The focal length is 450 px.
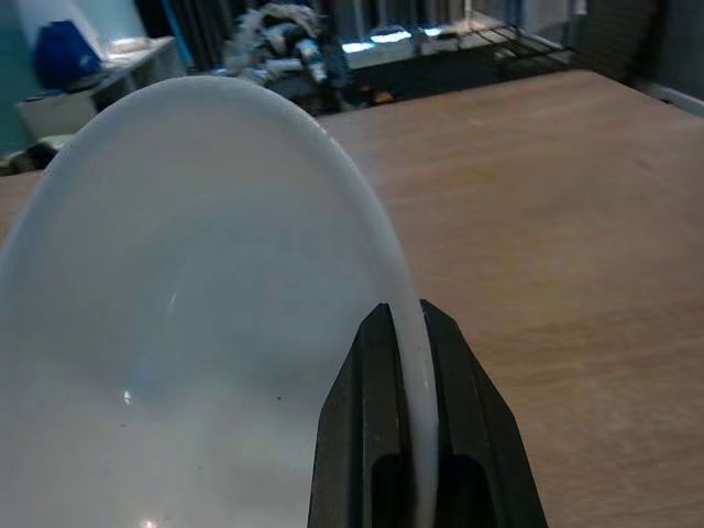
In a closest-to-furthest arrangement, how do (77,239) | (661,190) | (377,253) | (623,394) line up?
(377,253)
(77,239)
(623,394)
(661,190)

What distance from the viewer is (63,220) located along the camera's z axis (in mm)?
127

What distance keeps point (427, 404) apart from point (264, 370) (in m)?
0.07

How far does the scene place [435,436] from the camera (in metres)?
0.07

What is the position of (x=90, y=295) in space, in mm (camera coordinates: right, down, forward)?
(-79, 10, 136)

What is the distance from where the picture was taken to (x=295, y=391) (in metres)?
0.12

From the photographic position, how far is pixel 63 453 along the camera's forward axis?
127mm

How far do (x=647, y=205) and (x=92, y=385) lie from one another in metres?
0.33

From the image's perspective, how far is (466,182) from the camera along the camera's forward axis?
366 mm

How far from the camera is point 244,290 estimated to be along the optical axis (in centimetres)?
13.0

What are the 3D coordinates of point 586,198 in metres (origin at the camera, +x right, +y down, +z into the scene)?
(0.166, -0.044, 0.316)

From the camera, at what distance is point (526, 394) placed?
0.20m

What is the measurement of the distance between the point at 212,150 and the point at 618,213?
27.8cm

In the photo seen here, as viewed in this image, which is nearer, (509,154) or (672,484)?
(672,484)

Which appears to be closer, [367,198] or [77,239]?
[367,198]

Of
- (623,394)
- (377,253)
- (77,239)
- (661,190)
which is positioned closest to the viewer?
(377,253)

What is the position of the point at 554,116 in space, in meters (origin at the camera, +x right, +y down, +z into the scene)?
(0.203, -0.145, 0.446)

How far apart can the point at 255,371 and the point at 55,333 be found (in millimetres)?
61

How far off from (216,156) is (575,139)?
14.82 inches

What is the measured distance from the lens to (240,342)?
0.434 feet

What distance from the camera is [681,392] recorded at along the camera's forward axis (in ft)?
0.61

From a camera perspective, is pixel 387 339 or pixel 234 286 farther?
pixel 234 286
